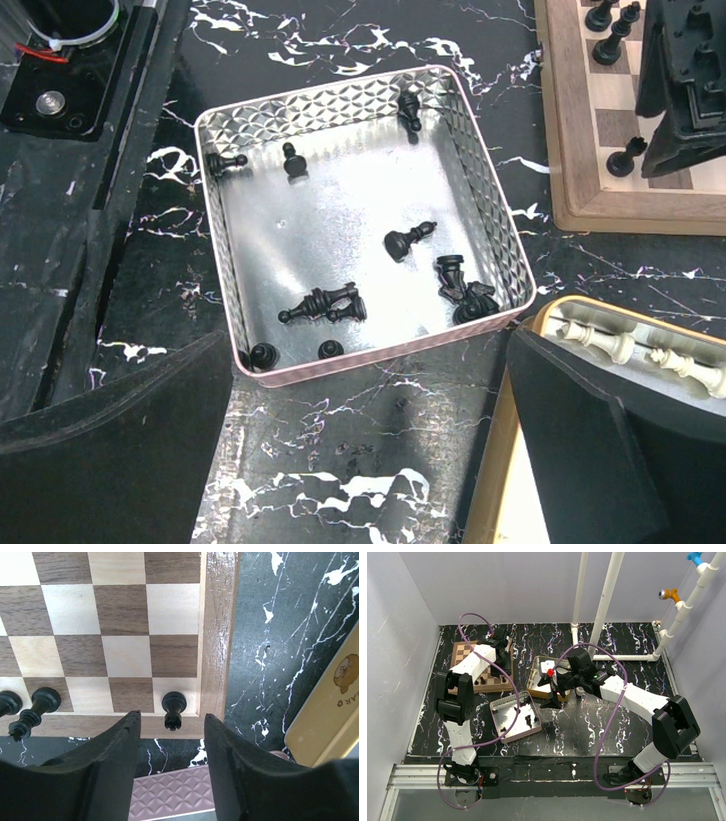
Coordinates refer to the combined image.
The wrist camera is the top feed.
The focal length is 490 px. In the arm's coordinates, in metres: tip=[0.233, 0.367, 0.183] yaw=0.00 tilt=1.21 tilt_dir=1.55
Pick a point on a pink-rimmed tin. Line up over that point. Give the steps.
Pink-rimmed tin: pixel (361, 357)
Where the gripper would land: (358, 396)
Gap right in the image ≈ 0.001 m
Gap up in the image ≈ 0.018 m
Image right, in the arm's axes = (cos(yaw), sin(yaw)) = (cos(0.00), sin(0.00)) = (1.000, 0.000)
Image up, in the arm's axes = (-sin(yaw), cos(yaw)) = (0.000, 1.000)
Move = gap right × image right + gap up × image up = 0.001 × (1.000, 0.000) + 0.018 × (0.000, 1.000) = (0.001, 0.018) m
Target = tip + move = (0.233, 0.367) + (0.001, 0.018) = (0.234, 0.385) m
Distance to move = √(0.001² + 0.018²) = 0.018 m
Lined up before the move (within 0.02 m)? 0.018 < 0.02, so yes
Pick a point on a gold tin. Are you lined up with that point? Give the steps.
Gold tin: pixel (497, 477)
Where the gripper would land: (358, 396)
Gap right in the image ≈ 0.071 m
Gap up in the image ≈ -0.045 m
Image right, in the arm's axes = (cos(yaw), sin(yaw)) = (cos(0.00), sin(0.00)) = (1.000, 0.000)
Image up, in the arm's axes = (-sin(yaw), cos(yaw)) = (0.000, 1.000)
Move = gap right × image right + gap up × image up = 0.071 × (1.000, 0.000) + (-0.045) × (0.000, 1.000) = (0.071, -0.045) m
Target = tip + move = (0.233, 0.367) + (0.071, -0.045) = (0.304, 0.322) m
Distance to move = √(0.071² + (-0.045)²) = 0.084 m
Lined up (within 0.02 m)? 0.084 ≥ 0.02, so no
